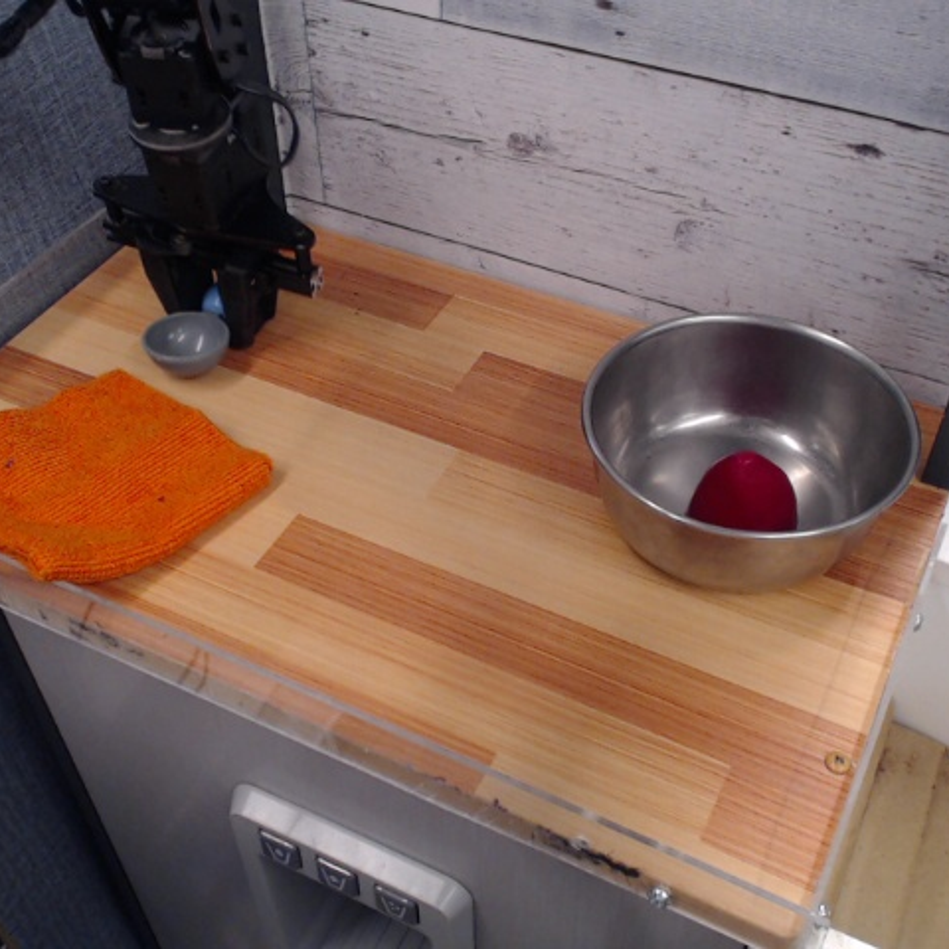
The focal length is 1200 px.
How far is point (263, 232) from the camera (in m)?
0.50
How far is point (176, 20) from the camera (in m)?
0.41
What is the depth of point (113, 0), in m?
0.39
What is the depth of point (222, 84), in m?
0.45
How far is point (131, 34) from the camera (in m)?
0.44
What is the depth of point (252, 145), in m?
0.50
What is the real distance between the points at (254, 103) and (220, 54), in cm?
5.1
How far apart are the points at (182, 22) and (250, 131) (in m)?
0.09
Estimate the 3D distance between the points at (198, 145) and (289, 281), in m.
0.07
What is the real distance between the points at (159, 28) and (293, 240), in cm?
9.4
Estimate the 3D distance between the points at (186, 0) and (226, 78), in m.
0.05
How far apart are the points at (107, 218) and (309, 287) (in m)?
0.10
